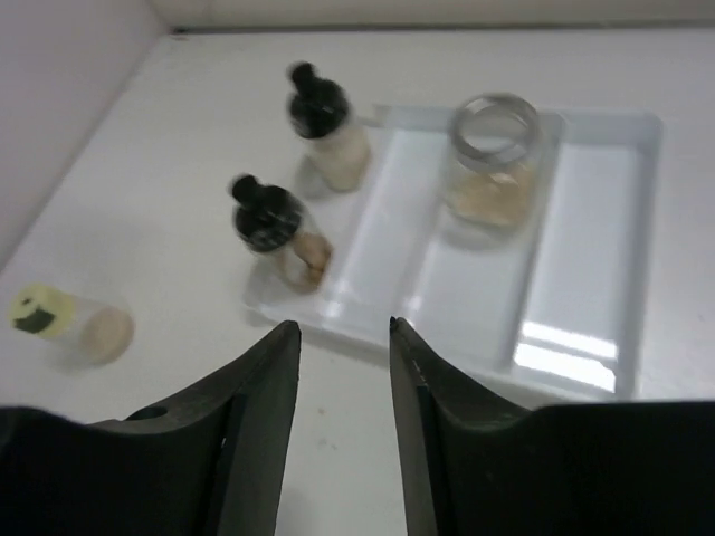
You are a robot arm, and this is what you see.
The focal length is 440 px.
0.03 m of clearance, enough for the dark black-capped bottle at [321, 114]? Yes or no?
no
